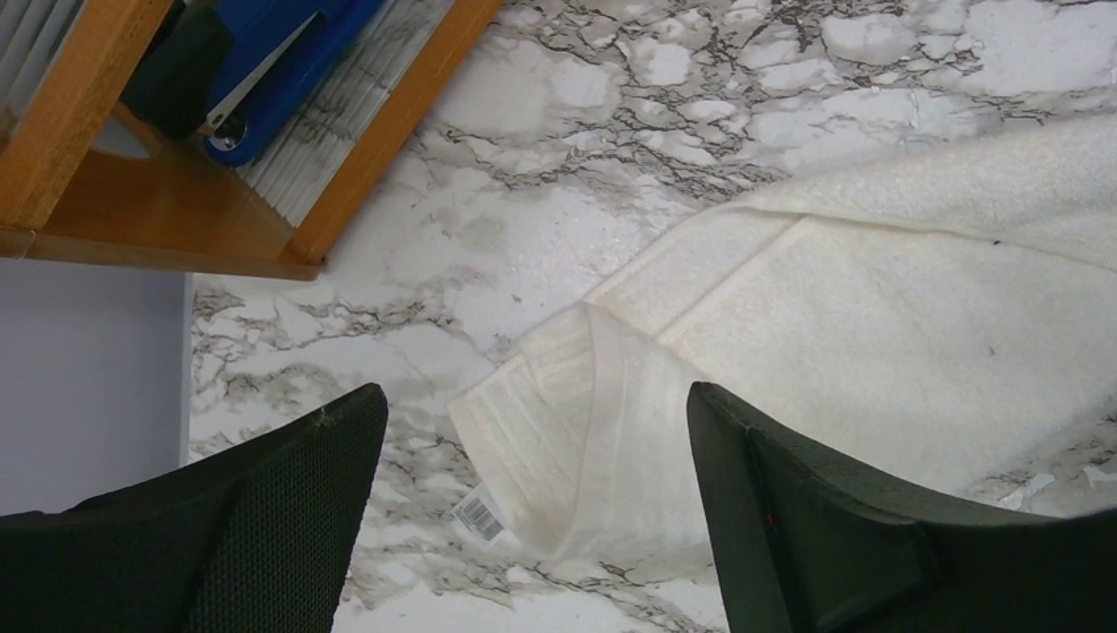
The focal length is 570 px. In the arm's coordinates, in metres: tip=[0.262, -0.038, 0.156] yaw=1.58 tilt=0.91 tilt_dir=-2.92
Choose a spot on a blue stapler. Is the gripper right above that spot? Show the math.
Blue stapler: pixel (243, 53)
Going straight down, the gripper lands at: (621, 362)
Gap right in the image ≈ -0.182 m
Gap up in the image ≈ 0.156 m
Image right, in the arm's axes = (cos(yaw), sin(yaw)) = (cos(1.58), sin(1.58)) = (-0.009, 1.000)
Image up, in the arm's axes = (-sin(yaw), cos(yaw)) = (-1.000, -0.009)
Move = gap right × image right + gap up × image up = -0.182 × (-0.009, 1.000) + 0.156 × (-1.000, -0.009) = (-0.154, -0.183) m
New position = tip + move = (0.262, -0.038) + (-0.154, -0.183) = (0.108, -0.221) m
Distance to move = √((-0.154)² + (-0.183)²) = 0.239 m
Lined up (within 0.02 m)? 0.239 ≥ 0.02, so no
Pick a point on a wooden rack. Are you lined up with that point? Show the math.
Wooden rack: pixel (165, 211)
Going straight down, the gripper lands at: (621, 362)
Gap right in the image ≈ -0.187 m
Gap up in the image ≈ 0.069 m
Image right, in the arm's axes = (cos(yaw), sin(yaw)) = (cos(1.58), sin(1.58)) = (-0.009, 1.000)
Image up, in the arm's axes = (-sin(yaw), cos(yaw)) = (-1.000, -0.009)
Move = gap right × image right + gap up × image up = -0.187 × (-0.009, 1.000) + 0.069 × (-1.000, -0.009) = (-0.067, -0.188) m
New position = tip + move = (0.262, -0.038) + (-0.067, -0.188) = (0.195, -0.226) m
Distance to move = √((-0.067)² + (-0.188)²) = 0.200 m
Lined up (within 0.02 m)? 0.200 ≥ 0.02, so no
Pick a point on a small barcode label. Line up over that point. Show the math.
Small barcode label: pixel (474, 513)
Going straight down, the gripper lands at: (621, 362)
Gap right in the image ≈ -0.082 m
Gap up in the image ≈ -0.084 m
Image right, in the arm's axes = (cos(yaw), sin(yaw)) = (cos(1.58), sin(1.58)) = (-0.009, 1.000)
Image up, in the arm's axes = (-sin(yaw), cos(yaw)) = (-1.000, -0.009)
Move = gap right × image right + gap up × image up = -0.082 × (-0.009, 1.000) + (-0.084) × (-1.000, -0.009) = (0.085, -0.081) m
New position = tip + move = (0.262, -0.038) + (0.085, -0.081) = (0.347, -0.119) m
Distance to move = √(0.085² + (-0.081)²) = 0.117 m
Lined up to begin with (within 0.02 m)? 0.117 ≥ 0.02, so no
